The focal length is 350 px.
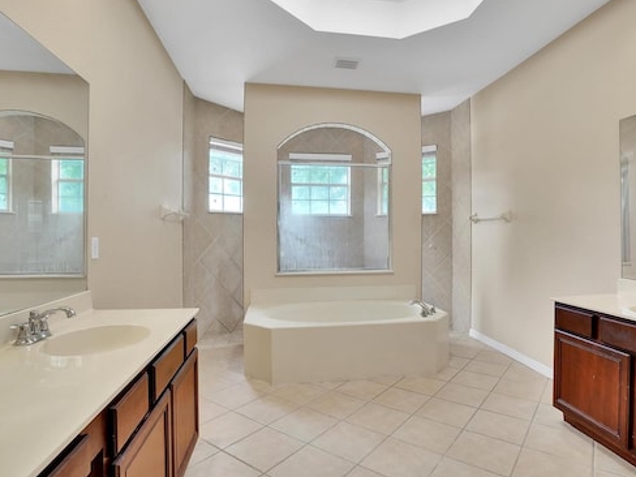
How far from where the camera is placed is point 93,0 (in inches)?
73.6

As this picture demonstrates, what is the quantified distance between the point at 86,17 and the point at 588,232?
10.8 feet

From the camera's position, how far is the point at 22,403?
2.80ft

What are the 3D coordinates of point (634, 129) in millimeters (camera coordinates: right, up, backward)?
(2009, 689, -2069)

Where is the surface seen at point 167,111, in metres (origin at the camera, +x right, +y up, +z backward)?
(-1.25, 1.07, -3.04)

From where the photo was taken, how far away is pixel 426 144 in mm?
4412

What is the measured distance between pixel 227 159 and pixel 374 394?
10.6 ft

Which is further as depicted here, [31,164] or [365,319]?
[365,319]

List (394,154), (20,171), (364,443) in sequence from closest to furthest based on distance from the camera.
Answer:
1. (20,171)
2. (364,443)
3. (394,154)

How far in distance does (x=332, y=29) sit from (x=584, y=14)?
5.85ft

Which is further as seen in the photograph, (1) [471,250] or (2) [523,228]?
(1) [471,250]

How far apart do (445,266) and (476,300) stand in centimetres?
62

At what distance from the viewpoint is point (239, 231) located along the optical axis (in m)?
4.36

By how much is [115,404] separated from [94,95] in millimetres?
1570

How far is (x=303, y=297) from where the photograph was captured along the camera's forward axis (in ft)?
11.7

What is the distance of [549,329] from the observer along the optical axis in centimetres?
272

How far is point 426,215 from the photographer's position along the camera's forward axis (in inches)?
170

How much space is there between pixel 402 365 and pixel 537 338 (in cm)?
120

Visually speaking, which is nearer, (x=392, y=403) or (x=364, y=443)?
(x=364, y=443)

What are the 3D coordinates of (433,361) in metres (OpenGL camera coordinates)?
(0.99, -1.05, -2.87)

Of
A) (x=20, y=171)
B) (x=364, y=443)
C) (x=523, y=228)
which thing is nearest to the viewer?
(x=20, y=171)

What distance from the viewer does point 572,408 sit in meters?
1.93

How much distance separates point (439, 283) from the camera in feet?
14.1
